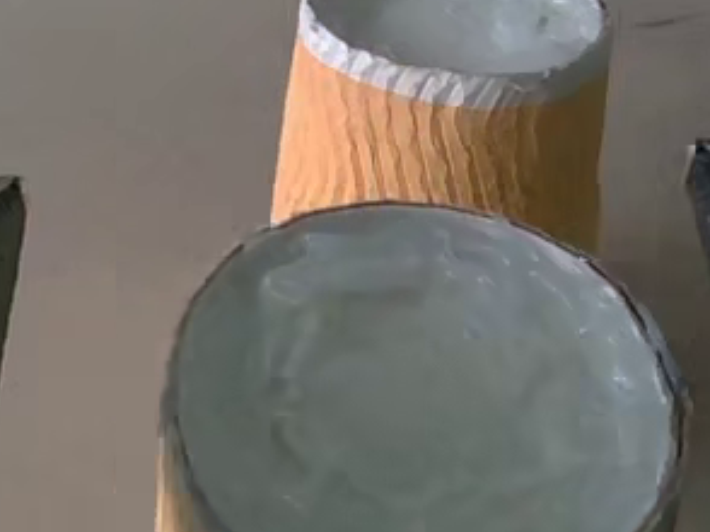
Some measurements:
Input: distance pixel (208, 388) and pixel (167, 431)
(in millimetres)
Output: Approximately 6 millimeters
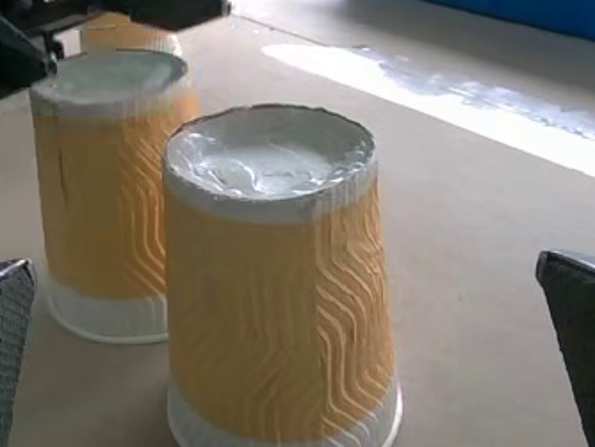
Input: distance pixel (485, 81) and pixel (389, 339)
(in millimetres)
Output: Approximately 299 millimeters
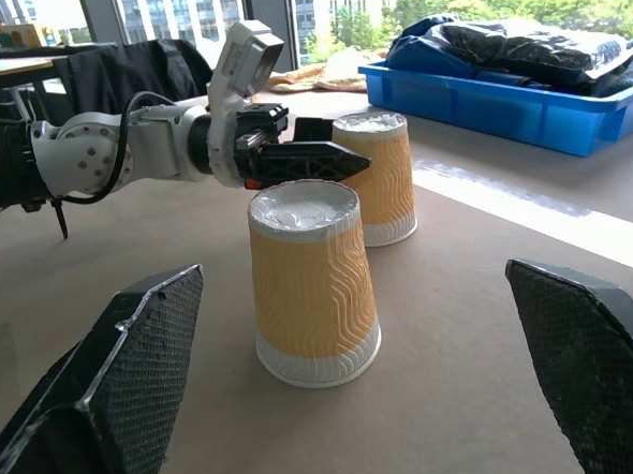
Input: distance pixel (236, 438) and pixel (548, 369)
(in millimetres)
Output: Approximately 156 millimeters
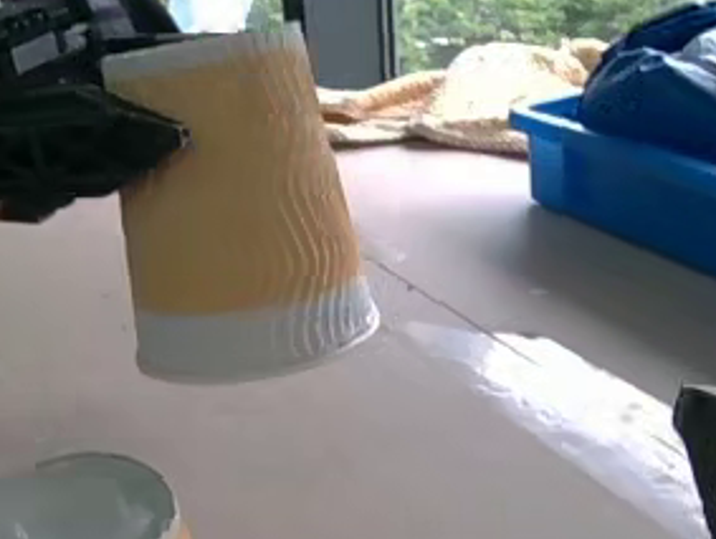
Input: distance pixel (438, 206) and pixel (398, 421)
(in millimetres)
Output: Approximately 248 millimeters
